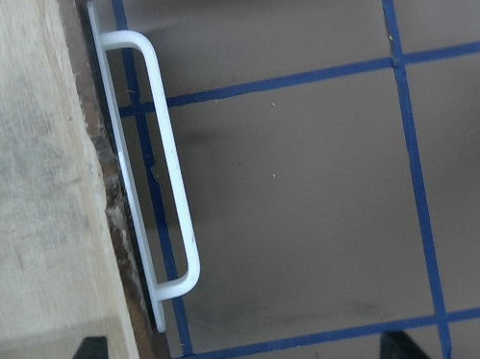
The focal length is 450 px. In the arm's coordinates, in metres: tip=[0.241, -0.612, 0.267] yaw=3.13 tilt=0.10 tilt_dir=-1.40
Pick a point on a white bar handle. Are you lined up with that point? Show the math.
White bar handle: pixel (119, 39)
Going straight down, the gripper lands at: (228, 240)
Error right in the image ≈ -0.065 m
Error up in the image ≈ 0.142 m
Image right, in the arm's axes = (cos(yaw), sin(yaw)) = (cos(3.13), sin(3.13)) = (-1.000, 0.012)
Image up, in the arm's axes = (-sin(yaw), cos(yaw)) = (-0.012, -1.000)
Move = error right × image right + error up × image up = -0.065 × (-1.000, 0.012) + 0.142 × (-0.012, -1.000) = (0.063, -0.143) m
Target = tip + move = (0.241, -0.612) + (0.063, -0.143) = (0.304, -0.755) m
Distance to move = √(0.063² + (-0.143)²) = 0.156 m
Lined up (within 0.02 m)? 0.156 ≥ 0.02, so no
